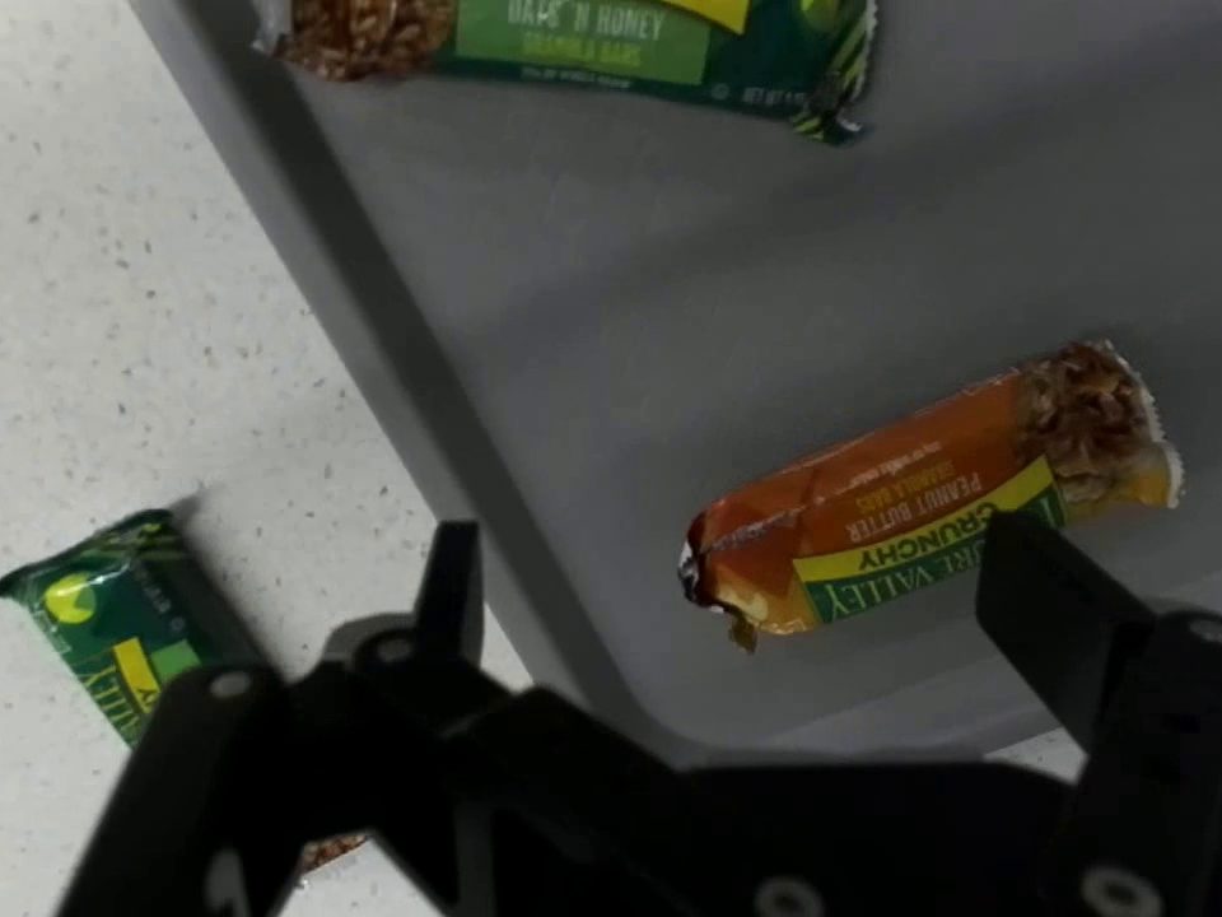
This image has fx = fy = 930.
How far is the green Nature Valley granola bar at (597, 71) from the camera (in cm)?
21.0
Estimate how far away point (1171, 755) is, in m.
0.084
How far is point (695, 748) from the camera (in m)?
0.295
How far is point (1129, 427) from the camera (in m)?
0.231
